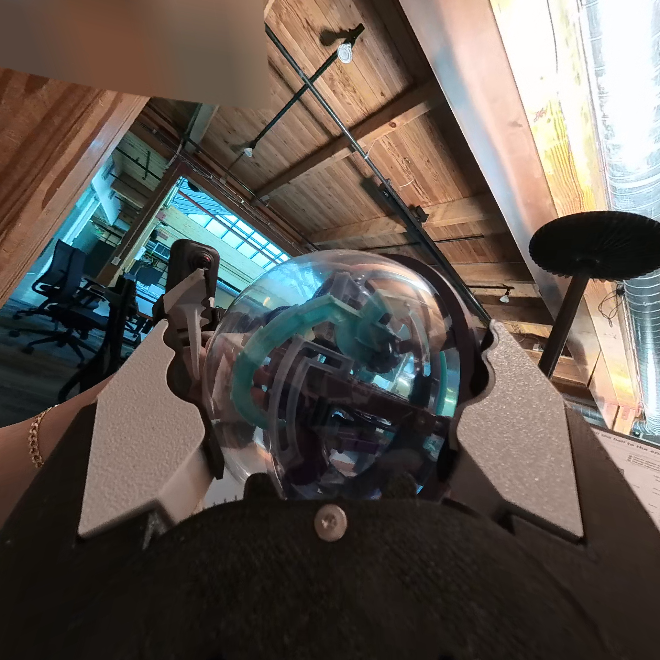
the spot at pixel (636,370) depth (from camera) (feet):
12.1
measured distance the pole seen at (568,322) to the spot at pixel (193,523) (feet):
4.3
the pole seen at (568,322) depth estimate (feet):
3.3
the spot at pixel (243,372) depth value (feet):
0.4
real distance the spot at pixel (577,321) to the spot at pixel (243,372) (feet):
13.9
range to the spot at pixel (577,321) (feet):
10.5
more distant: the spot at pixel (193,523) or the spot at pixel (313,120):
spot at pixel (313,120)
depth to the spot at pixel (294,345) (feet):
0.4
